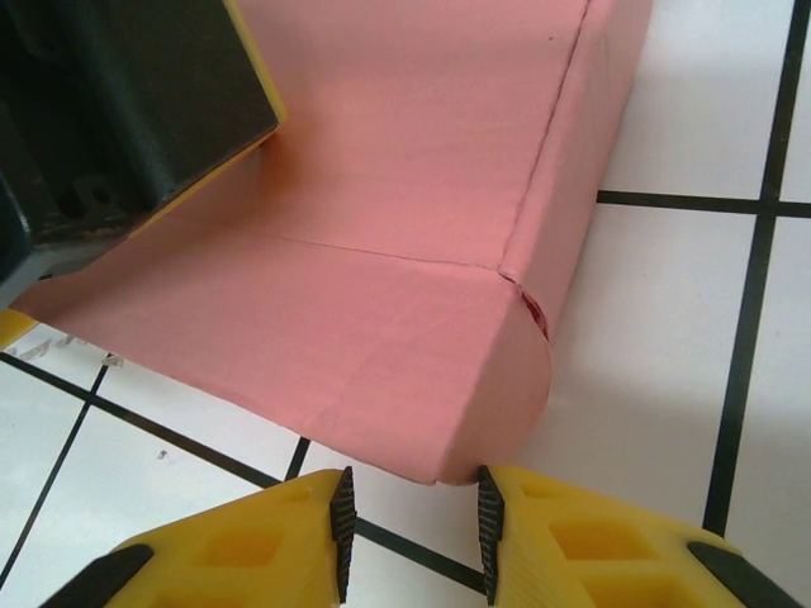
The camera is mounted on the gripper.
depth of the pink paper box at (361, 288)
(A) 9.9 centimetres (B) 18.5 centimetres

(A)

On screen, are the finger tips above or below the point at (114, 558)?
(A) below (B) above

(B)

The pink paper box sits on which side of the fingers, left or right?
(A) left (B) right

(A)

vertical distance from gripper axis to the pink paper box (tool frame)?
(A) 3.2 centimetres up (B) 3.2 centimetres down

(A)

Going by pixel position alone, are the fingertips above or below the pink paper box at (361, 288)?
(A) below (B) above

(A)

